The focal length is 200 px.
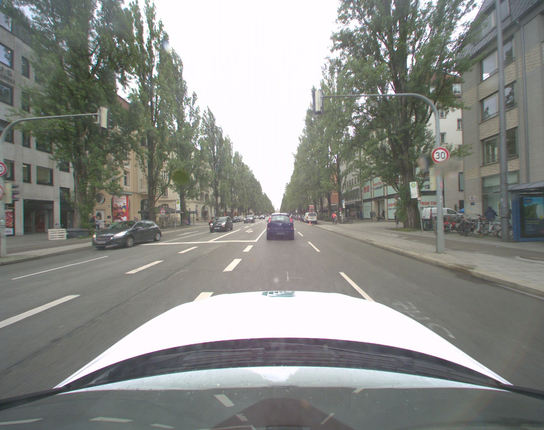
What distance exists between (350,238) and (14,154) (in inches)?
1158

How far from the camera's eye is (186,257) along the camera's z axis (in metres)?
7.59

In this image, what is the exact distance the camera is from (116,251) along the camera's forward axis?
32.4ft

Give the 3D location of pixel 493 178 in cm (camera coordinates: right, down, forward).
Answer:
(1777, -287, 1663)

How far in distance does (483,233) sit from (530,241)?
1892 mm

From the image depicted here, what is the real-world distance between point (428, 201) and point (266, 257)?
94.3 feet

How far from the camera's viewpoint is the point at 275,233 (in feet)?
36.8

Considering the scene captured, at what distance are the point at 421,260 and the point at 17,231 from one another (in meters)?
30.4

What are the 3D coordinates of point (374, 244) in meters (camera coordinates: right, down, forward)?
(4.91, 1.53, 10.13)

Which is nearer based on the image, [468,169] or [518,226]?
[518,226]

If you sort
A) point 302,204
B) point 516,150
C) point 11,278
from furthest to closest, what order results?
point 302,204 → point 516,150 → point 11,278

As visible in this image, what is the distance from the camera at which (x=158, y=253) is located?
8623 millimetres

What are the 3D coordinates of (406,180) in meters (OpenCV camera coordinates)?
(10.13, -2.58, 15.81)

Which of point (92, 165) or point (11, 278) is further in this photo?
point (92, 165)

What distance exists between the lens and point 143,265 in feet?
21.4

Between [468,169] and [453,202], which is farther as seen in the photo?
[453,202]

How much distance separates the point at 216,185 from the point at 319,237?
45808 mm

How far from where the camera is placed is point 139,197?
113 ft

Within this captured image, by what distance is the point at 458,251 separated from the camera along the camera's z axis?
7.54 metres

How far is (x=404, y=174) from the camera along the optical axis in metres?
15.9

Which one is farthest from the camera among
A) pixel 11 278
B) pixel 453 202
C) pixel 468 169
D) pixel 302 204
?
pixel 302 204

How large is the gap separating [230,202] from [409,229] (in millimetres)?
54524

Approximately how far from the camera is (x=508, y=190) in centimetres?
946
